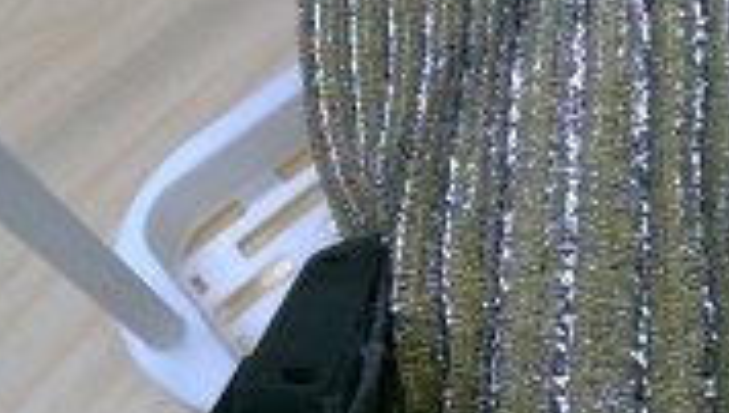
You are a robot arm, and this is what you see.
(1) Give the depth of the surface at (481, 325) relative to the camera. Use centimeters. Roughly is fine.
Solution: 8 centimeters
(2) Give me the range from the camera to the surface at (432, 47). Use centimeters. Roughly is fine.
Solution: 9 centimeters
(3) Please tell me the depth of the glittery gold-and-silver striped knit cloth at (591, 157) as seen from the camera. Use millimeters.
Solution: 82 millimeters
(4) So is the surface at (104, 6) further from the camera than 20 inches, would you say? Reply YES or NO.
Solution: NO
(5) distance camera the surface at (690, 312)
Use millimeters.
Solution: 79 millimeters
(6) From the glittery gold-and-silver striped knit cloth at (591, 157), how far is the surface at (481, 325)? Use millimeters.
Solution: 19 millimeters
